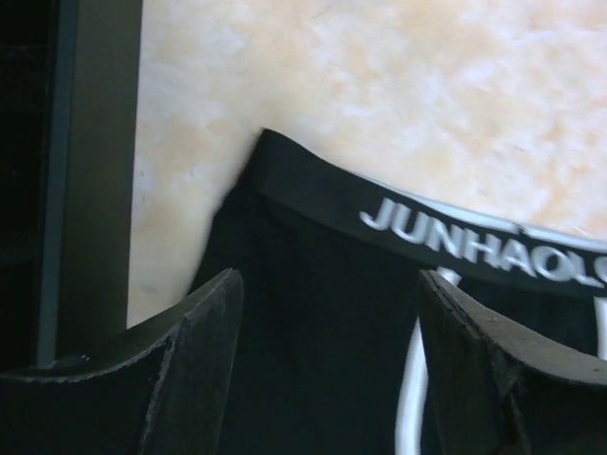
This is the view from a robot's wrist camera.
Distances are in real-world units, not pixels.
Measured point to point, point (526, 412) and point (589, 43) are 27 cm apart.
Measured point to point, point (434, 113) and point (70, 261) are 19 cm apart.
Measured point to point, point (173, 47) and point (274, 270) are 12 cm apart.
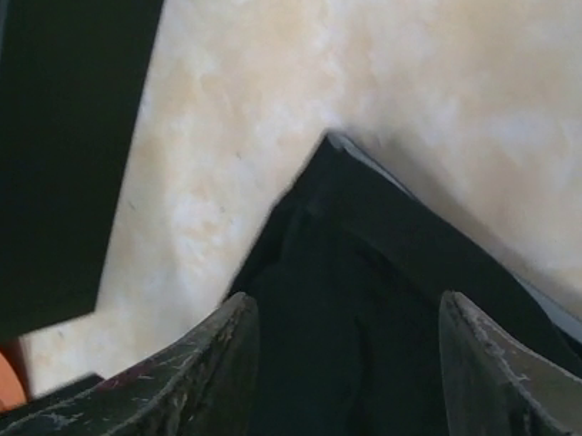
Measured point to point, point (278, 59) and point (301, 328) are 12 cm apart.
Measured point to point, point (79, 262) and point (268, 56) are 16 cm apart.
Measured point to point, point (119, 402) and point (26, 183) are 24 cm apart.
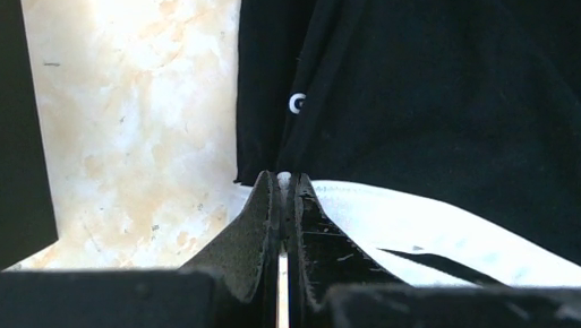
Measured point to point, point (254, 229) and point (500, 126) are 14 cm apart.
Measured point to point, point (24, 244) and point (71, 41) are 9 cm apart.
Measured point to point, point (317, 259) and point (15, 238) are 15 cm apart.
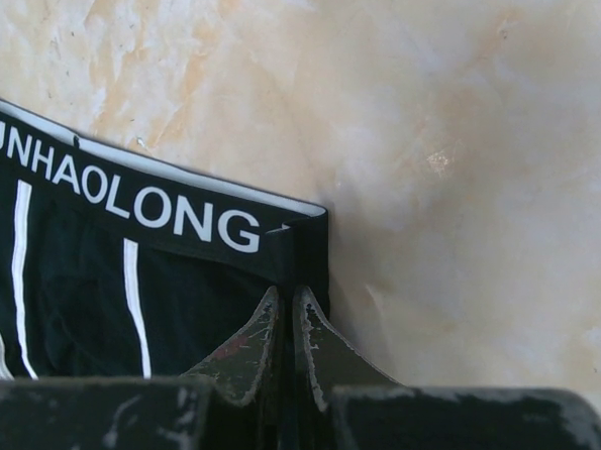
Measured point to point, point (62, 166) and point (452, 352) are 20 cm apart.
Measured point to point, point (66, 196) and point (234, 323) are 11 cm apart.
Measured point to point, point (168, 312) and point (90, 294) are 6 cm apart.
